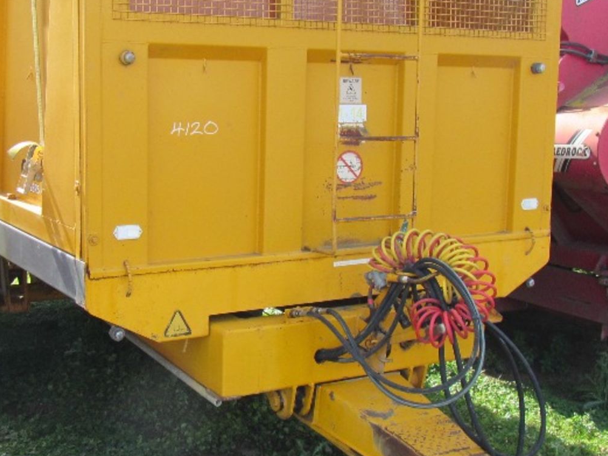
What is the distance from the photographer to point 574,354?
6.41 metres

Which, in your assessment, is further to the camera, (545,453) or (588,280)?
(588,280)

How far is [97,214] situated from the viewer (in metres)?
2.95

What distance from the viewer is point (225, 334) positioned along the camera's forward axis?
3217 mm

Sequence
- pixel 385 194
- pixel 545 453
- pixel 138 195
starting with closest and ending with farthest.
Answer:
pixel 138 195
pixel 385 194
pixel 545 453

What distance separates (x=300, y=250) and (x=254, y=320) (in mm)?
312

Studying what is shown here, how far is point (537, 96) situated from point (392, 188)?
0.80m

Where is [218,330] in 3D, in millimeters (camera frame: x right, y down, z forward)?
(-305, 364, 3244)

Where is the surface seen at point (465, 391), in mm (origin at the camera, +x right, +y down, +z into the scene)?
(519, 527, 2961)

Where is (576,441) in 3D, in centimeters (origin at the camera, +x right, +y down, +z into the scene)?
(144, 113, 490)

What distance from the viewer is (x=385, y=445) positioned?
3.24 metres

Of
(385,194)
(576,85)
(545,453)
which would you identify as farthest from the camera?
(576,85)

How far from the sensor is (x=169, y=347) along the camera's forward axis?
3624 mm

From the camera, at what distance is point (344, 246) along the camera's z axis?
352 centimetres

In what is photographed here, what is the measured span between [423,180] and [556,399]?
8.40 ft

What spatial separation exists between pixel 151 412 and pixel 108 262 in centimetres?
218

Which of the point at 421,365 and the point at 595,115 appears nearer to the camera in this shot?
the point at 421,365

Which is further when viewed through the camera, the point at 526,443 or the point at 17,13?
the point at 526,443

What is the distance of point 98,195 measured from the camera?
2.94 meters

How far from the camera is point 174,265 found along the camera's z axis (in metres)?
3.14

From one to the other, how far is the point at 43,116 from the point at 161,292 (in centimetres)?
79

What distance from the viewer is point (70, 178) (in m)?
3.01

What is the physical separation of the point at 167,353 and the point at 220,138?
980 mm
